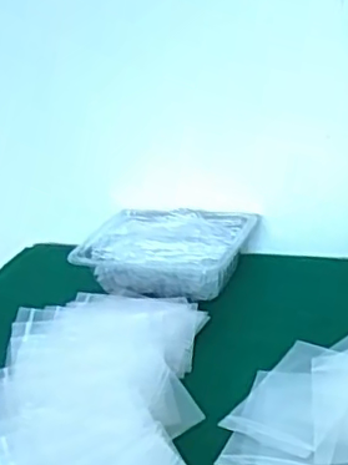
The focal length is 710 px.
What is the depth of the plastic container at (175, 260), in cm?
76.6
